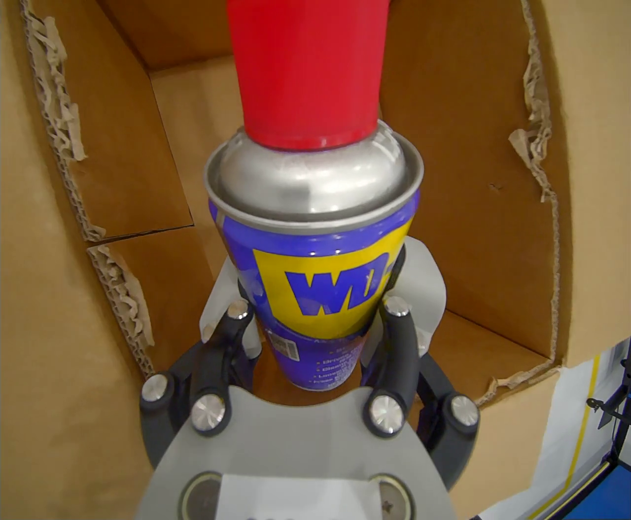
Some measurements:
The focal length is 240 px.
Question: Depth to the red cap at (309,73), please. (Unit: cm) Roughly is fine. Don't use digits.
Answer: five centimetres

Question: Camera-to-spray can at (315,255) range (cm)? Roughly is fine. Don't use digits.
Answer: six centimetres

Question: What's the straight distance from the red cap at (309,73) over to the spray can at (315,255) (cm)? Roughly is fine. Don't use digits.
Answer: four centimetres

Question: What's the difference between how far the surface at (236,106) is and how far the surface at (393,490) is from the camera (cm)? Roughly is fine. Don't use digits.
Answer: seventeen centimetres

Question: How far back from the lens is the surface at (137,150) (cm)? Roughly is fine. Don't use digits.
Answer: fourteen centimetres

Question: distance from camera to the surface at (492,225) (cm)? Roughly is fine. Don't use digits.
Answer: sixteen centimetres

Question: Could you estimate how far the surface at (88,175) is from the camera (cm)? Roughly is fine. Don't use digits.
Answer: nine centimetres

